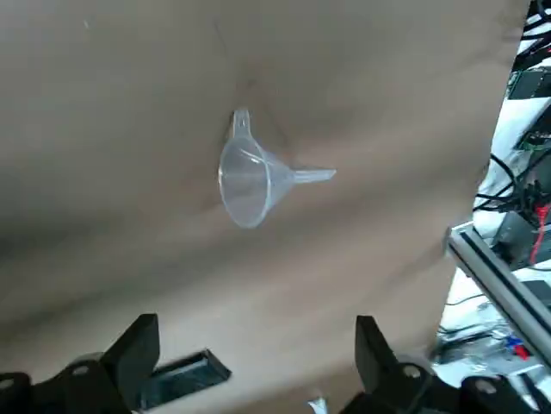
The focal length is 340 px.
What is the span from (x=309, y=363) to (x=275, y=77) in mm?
679

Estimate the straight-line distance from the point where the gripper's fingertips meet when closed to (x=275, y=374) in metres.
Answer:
0.701

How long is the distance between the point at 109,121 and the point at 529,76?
0.449 m

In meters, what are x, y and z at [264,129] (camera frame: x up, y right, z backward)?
(0.083, -0.012, -0.338)

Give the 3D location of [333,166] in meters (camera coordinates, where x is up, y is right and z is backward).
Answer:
(0.053, 0.067, -0.396)

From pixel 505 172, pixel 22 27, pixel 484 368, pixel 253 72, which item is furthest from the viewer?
pixel 484 368

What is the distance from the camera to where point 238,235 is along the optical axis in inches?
16.98

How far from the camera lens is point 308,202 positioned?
42.3 centimetres

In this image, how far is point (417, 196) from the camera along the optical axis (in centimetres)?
47.1

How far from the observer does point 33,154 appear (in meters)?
0.293

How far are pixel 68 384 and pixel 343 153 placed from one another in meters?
0.345

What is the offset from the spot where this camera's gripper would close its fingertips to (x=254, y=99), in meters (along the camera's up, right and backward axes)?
(0.156, -0.013, -0.158)

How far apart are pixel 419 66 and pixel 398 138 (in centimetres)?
8.2

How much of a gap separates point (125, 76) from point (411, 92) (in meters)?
0.281

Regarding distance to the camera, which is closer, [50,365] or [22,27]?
[22,27]

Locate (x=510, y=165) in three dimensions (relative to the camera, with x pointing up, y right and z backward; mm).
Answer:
(68, 342, -486)

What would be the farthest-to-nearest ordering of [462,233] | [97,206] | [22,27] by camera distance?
[462,233] > [97,206] > [22,27]

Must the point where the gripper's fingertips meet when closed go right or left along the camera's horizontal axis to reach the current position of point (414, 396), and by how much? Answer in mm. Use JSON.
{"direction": "right", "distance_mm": 43}

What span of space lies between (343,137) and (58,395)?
33.7cm

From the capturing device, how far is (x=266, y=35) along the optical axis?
279 mm

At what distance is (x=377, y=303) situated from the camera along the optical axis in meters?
0.663

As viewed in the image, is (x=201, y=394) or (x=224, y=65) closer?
(x=224, y=65)

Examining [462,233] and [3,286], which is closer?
[3,286]

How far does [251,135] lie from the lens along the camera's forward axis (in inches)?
13.31

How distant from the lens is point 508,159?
0.480m

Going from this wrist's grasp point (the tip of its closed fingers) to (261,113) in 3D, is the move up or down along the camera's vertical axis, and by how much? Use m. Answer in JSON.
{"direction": "up", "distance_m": 0.146}

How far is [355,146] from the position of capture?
1.257ft
